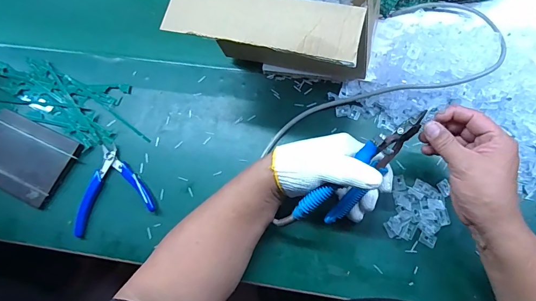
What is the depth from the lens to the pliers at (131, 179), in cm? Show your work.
Edge pixels: (116, 148), (77, 237)
Actual size parallel to the image plane: about 13.8 cm
Apparent size = sqrt((116 - 77)^2 + (237 - 148)^2) = 97 px
Focal length: about 350 px
Depth = focal length * actual size / apparent size = 350 * 13.8 / 97 = 49.8 cm
